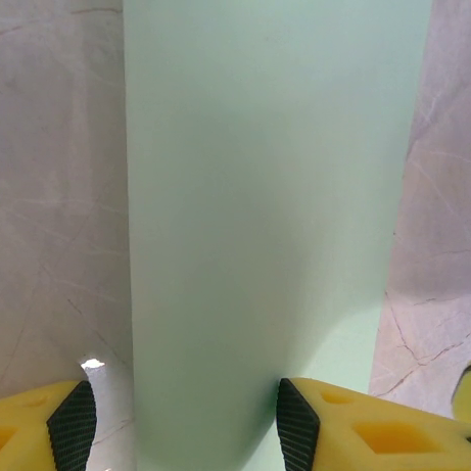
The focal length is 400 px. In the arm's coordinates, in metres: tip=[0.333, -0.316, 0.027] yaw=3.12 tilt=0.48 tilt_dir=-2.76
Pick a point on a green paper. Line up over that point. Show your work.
Green paper: at (272, 106)
Spot straight below the gripper: (172, 386)
Offset right in the picture ≈ 0.024 m
Offset up in the picture ≈ 0.065 m
Picture right, in the arm's axes = (cos(yaw), sin(yaw)) = (cos(3.12), sin(3.12)) = (-1.000, 0.022)
Picture up, in the arm's axes = (-sin(yaw), cos(yaw)) = (-0.022, -1.000)
Move = offset right * picture right + offset up * picture up = 0.024 * (-1.000, 0.022) + 0.065 * (-0.022, -1.000) = (-0.025, -0.064) m
Goal = tip + move = (0.333, -0.316) + (-0.025, -0.064) = (0.308, -0.380) m
Length of the move = sqrt((-0.025)^2 + (-0.064)^2) = 0.069 m
Already lined up (within 0.02 m)? 0.069 >= 0.02, so no
